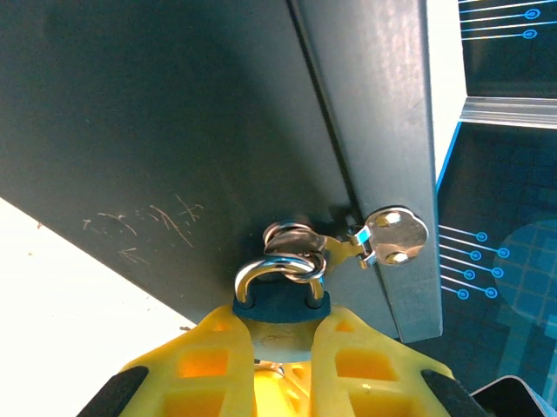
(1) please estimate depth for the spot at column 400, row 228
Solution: 74 mm
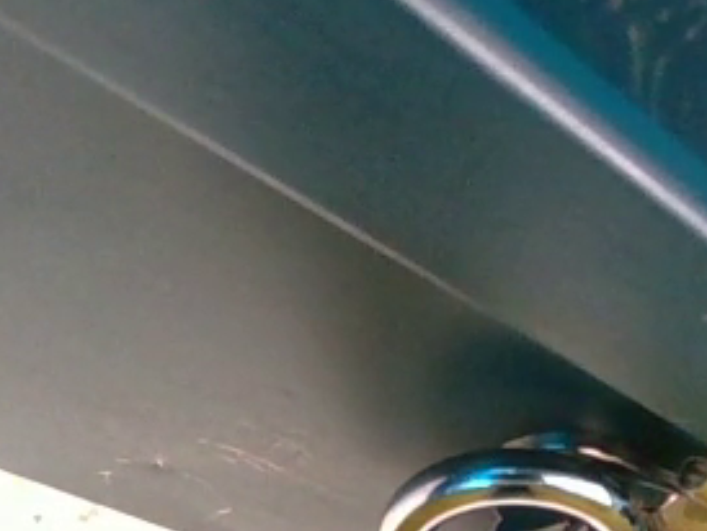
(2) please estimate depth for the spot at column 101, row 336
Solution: 90 mm
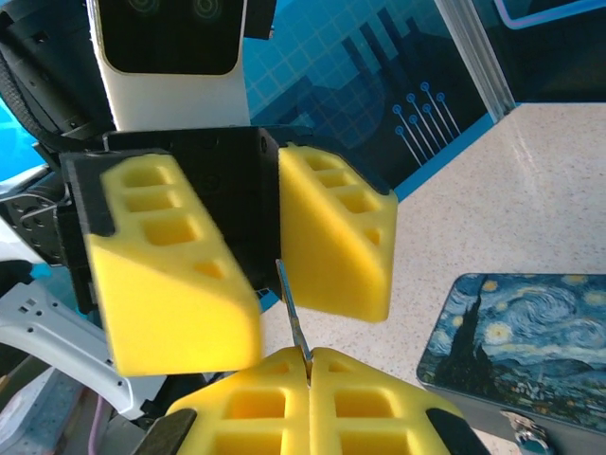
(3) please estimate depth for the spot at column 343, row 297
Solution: 103 mm
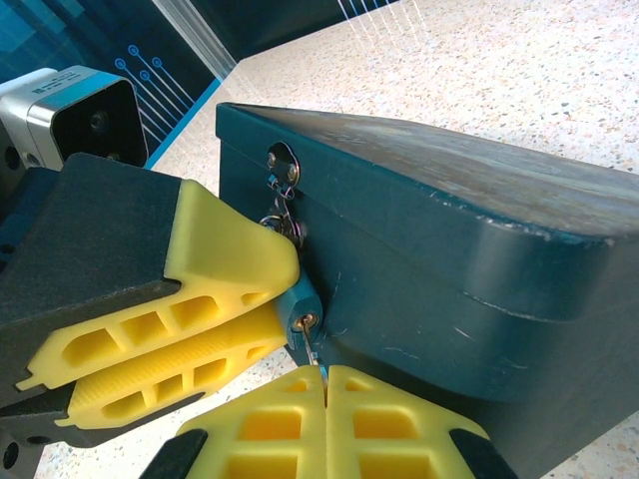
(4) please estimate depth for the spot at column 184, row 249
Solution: 88 mm
